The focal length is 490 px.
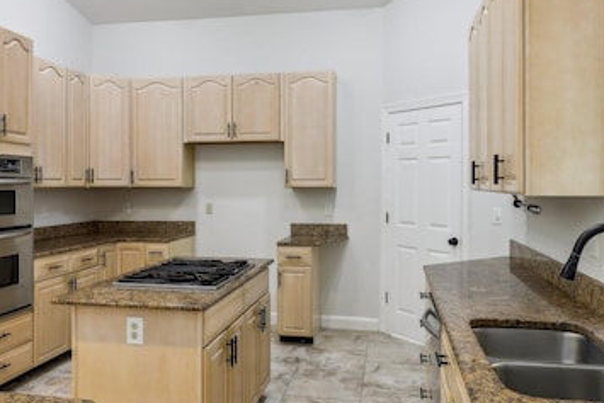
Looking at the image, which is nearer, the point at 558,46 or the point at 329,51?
the point at 558,46

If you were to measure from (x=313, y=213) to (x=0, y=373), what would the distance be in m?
2.94

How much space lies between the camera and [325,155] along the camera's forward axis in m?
4.64

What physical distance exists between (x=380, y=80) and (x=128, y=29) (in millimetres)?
2784

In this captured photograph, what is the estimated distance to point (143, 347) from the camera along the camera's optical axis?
2.25 meters

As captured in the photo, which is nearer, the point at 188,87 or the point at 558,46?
the point at 558,46

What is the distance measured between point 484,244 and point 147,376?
269 cm

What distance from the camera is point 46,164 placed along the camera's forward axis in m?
4.17

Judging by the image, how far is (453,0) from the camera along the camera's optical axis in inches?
158

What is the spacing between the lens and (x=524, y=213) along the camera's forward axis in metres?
3.17

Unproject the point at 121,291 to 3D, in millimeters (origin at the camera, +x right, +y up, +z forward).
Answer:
(-865, -426, 2353)

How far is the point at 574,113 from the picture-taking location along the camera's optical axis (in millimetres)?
1928

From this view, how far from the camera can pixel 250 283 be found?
2.97m

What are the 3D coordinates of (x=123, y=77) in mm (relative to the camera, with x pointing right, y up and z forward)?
(-1913, 1332, 5137)

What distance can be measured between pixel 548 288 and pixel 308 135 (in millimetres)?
2679

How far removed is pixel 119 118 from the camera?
4.83 meters

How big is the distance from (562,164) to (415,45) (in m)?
2.80

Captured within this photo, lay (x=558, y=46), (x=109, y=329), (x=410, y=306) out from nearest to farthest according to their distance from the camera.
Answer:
(x=558, y=46)
(x=109, y=329)
(x=410, y=306)

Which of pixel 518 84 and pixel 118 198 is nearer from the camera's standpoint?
pixel 518 84

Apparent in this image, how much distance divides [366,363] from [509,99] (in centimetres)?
266

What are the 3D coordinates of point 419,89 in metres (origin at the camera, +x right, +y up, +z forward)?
(1.04, 1.01, 4.39)

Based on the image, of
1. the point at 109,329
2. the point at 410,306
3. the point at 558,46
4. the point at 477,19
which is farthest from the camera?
the point at 410,306

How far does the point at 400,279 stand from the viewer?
4.64 metres
